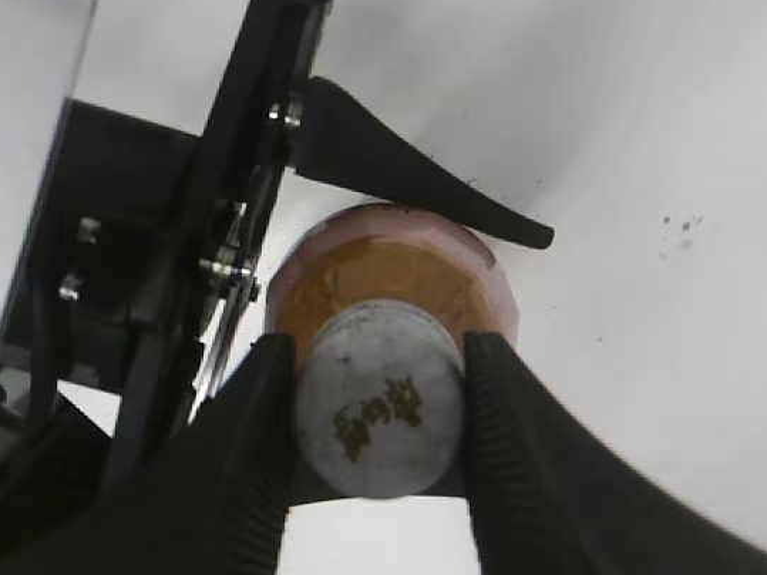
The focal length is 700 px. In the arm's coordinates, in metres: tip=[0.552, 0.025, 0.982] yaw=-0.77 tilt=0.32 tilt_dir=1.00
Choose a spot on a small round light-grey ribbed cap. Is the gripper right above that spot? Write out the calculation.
Small round light-grey ribbed cap: at (379, 414)
Spot straight below the gripper: (382, 388)
Offset right in the picture ≈ 0.000 m
Offset up in the picture ≈ 0.000 m
Picture right, in the arm's axes = (cos(yaw), sin(yaw)) = (cos(-0.77), sin(-0.77)) = (0.718, -0.696)
Picture up, in the arm's axes = (-sin(yaw), cos(yaw)) = (0.696, 0.718)
Move = offset right × picture right + offset up × picture up = 0.000 × (0.718, -0.696) + 0.000 × (0.696, 0.718) = (0.000, 0.000) m
Goal = tip + move = (0.552, 0.025) + (0.000, 0.000) = (0.552, 0.025) m
Length of the move = √(0.000² + 0.000²) = 0.000 m
Lined up (within 0.02 m)? 0.000 < 0.02, so yes
